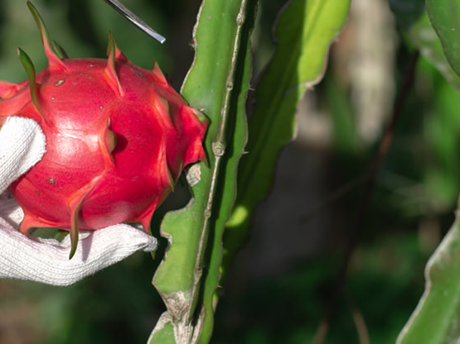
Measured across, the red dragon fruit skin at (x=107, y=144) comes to ten centimetres.
